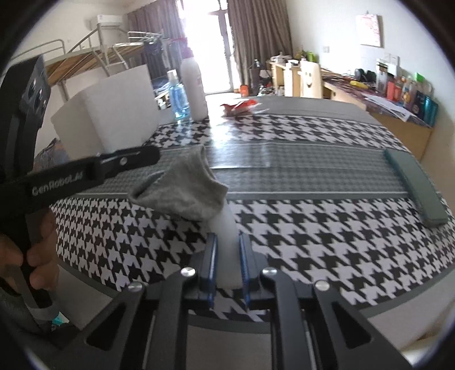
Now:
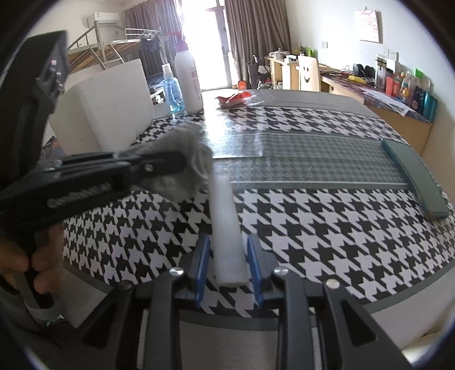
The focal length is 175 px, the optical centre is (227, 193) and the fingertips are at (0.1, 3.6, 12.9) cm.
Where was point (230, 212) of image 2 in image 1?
[238, 222]
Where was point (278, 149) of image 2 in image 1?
[285, 159]
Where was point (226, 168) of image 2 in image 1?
[235, 179]
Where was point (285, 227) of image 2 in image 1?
[293, 237]
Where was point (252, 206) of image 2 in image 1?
[261, 217]
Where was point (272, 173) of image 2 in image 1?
[279, 184]
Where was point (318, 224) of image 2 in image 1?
[324, 233]
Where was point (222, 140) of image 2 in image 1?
[230, 150]
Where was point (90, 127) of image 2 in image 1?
[96, 133]
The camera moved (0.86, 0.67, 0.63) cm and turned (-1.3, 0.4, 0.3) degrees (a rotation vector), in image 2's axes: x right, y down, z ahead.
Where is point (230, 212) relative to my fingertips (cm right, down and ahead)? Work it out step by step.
Match in image 1: (238, 222)
Lens distortion: small
With the camera's turn undone = (238, 222) rotated by (1.3, -0.4, -0.3) degrees = (237, 218)
Shift in x = 237 − 230 = 7 px, too small to triangulate
Estimated depth ≈ 13.6 cm
Right of the camera = (x − centre x) × depth / focal length = (230 − 227) × 13.6 / 175 = 0.2 cm
Down from the camera = (y − centre y) × depth / focal length = (212 − 193) × 13.6 / 175 = 1.5 cm
Offset = (right, down, depth) − fingertips = (0.2, 1.5, 13.6) − (0.1, 3.6, 12.9) = (0.1, -2.1, 0.7) cm
Between the fingers? no
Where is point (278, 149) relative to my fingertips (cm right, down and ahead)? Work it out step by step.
Match in image 1: (285, 159)
Lens distortion: small
With the camera's turn undone = (285, 159) rotated by (1.3, -0.4, -0.3) degrees = (284, 155)
Shift in x = 284 − 278 = 6 px, too small to triangulate
Estimated depth ≈ 21.2 cm
Right of the camera ≈ 6.5 cm
Down from the camera ≈ -5.7 cm
Offset = (right, down, depth) − fingertips = (6.5, -5.7, 21.2) − (0.1, 3.6, 12.9) = (6.4, -9.3, 8.3) cm
Between the fingers? no
